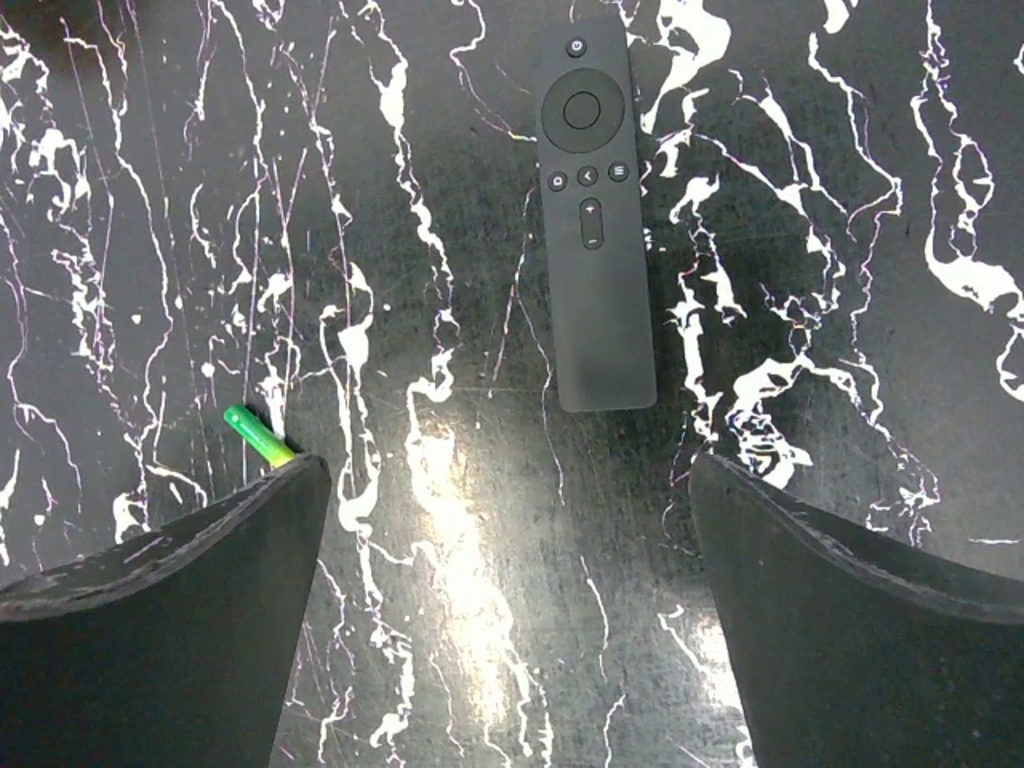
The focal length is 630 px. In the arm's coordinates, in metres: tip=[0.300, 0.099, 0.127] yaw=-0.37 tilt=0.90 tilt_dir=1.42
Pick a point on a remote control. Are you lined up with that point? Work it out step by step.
Remote control: at (592, 224)
Where the gripper would land, going straight down: (590, 436)
Error right in the picture ≈ 0.005 m
Error up in the picture ≈ 0.084 m
Picture right, in the arm's axes = (cos(yaw), sin(yaw)) = (cos(-0.37), sin(-0.37)) = (0.932, -0.362)
Picture up, in the arm's axes = (-sin(yaw), cos(yaw)) = (0.362, 0.932)
Move = error right × picture right + error up × picture up = 0.005 × (0.932, -0.362) + 0.084 × (0.362, 0.932) = (0.035, 0.076) m
Goal = tip + move = (0.300, 0.099) + (0.035, 0.076) = (0.335, 0.175) m
Length of the move = √(0.035² + 0.076²) = 0.084 m
Lined up (within 0.02 m)? 0.084 ≥ 0.02, so no
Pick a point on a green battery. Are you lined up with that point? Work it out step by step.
Green battery: at (258, 434)
Where the gripper would land, going straight down: (590, 436)
Error right in the picture ≈ -0.152 m
Error up in the picture ≈ 0.001 m
Picture right, in the arm's axes = (cos(yaw), sin(yaw)) = (cos(-0.37), sin(-0.37)) = (0.932, -0.362)
Picture up, in the arm's axes = (-sin(yaw), cos(yaw)) = (0.362, 0.932)
Move = error right × picture right + error up × picture up = -0.152 × (0.932, -0.362) + 0.001 × (0.362, 0.932) = (-0.141, 0.056) m
Goal = tip + move = (0.300, 0.099) + (-0.141, 0.056) = (0.159, 0.155) m
Length of the move = √((-0.141)² + 0.056²) = 0.152 m
Lined up (within 0.02 m)? 0.152 ≥ 0.02, so no
